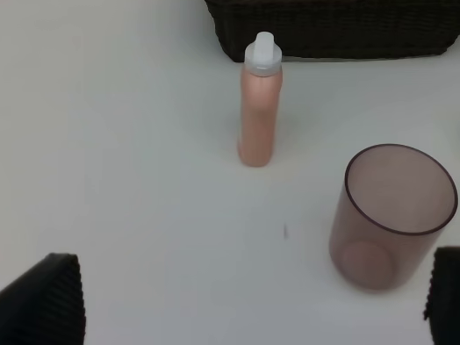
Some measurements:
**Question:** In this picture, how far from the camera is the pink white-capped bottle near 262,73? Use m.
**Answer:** Roughly 0.397 metres

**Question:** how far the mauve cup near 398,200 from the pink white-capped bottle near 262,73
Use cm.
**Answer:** Roughly 13.7 centimetres

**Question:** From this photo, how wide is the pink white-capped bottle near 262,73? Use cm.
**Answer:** Roughly 2.9 centimetres

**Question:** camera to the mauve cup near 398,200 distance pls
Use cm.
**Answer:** Roughly 39.2 centimetres

